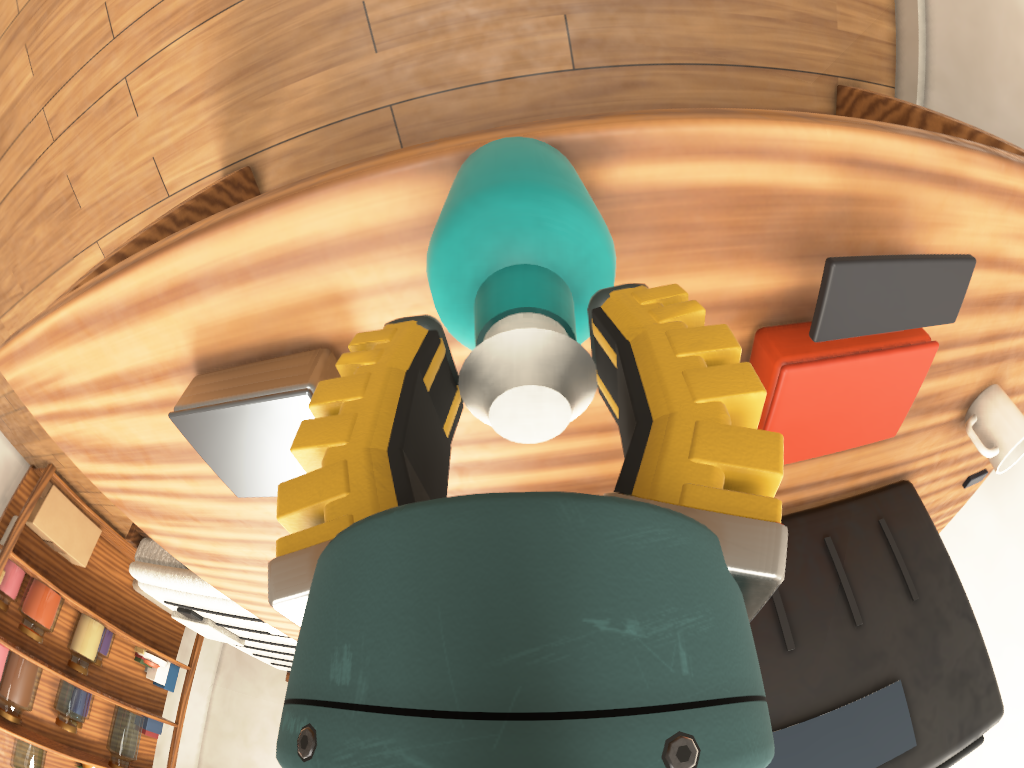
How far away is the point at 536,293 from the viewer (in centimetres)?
13.4

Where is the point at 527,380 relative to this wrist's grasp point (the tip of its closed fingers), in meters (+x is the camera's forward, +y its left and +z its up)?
(-0.007, -0.001, -0.003)

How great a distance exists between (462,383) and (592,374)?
0.120 ft

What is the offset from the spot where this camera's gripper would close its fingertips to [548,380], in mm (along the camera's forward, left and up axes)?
(-6, -6, -3)

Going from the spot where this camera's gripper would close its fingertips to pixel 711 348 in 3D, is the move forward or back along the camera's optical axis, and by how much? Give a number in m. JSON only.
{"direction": "back", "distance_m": 0.035}

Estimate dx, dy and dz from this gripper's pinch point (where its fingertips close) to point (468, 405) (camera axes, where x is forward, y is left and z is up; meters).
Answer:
(0.011, 0.016, -0.010)

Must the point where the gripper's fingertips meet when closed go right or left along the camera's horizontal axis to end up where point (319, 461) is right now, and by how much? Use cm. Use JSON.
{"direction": "left", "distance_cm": 4.3}

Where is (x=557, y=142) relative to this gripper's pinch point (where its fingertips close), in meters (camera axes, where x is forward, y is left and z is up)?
(0.113, -0.024, 0.137)

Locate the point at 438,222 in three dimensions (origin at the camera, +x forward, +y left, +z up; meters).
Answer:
(0.165, 0.029, 0.064)

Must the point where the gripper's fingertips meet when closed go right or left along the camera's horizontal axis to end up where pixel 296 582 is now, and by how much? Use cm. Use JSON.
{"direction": "left", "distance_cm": 3.6}

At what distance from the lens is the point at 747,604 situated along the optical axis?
5.3cm

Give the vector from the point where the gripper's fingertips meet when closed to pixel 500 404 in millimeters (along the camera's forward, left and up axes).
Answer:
(-4, 6, -9)

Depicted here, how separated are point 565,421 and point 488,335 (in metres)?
0.035

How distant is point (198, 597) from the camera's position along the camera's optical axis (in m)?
1.626

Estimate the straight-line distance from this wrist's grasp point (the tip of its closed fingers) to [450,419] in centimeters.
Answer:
2.4

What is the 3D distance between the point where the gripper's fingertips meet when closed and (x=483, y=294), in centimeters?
3.9

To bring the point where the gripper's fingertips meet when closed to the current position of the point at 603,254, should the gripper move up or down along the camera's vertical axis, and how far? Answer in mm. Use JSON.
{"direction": "up", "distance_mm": 43}

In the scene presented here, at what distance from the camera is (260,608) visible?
0.781 m

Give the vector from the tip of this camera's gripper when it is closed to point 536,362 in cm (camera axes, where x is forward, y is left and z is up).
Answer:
(-0.5, -0.3, 0.1)

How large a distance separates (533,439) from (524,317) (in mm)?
35
